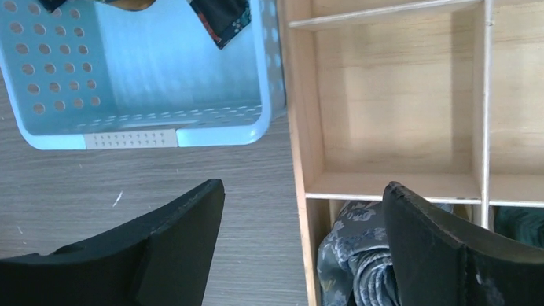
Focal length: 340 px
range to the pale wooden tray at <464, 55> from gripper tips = 5.6 inches
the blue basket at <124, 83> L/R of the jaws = Left
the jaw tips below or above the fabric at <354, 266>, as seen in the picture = Above
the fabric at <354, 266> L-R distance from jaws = Right by 1.3 inches
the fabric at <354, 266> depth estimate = 8.6 inches
